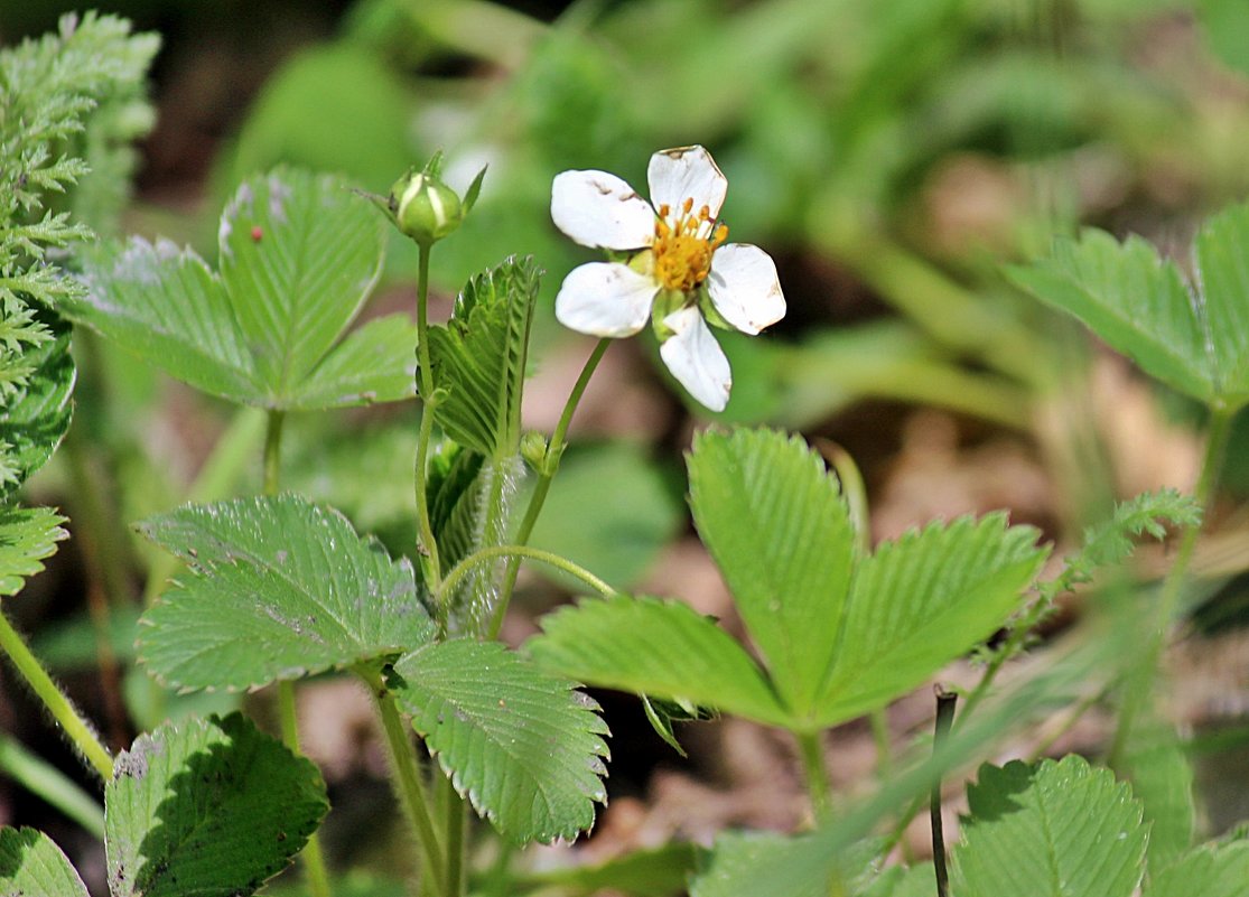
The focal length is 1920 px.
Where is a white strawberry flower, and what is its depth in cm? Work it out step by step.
Position in the image: (665, 267)
Opposite edges: (586, 171), (730, 384)
Size in the image = √((730 - 586)² + (384 - 171)²) = 257 px
True size ≈ 1.9 cm
Distance from the camera = focal length · true size / size in the image = 1920 · 1.9 / 257 = 14.2 cm
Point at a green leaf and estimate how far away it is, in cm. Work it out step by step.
Position in the image: (261, 301)
Opposite edges: (66, 301), (411, 326)
Size in the image = √((411 - 66)² + (326 - 301)²) = 346 px
True size ≈ 3.0 cm
Distance from the camera = focal length · true size / size in the image = 1920 · 3.0 / 346 = 16.6 cm
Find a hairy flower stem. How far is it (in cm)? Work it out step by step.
Position in the image: (427, 428)
Opposite edges: (420, 244), (443, 626)
Size in the image = √((443 - 420)² + (626 - 244)²) = 383 px
True size ≈ 2.8 cm
Distance from the camera = focal length · true size / size in the image = 1920 · 2.8 / 383 = 14.0 cm
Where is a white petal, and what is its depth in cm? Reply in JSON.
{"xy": [697, 358], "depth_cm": 14.2}
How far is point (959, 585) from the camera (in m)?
0.139
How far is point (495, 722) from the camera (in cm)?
13.8
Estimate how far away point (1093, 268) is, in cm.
17.5
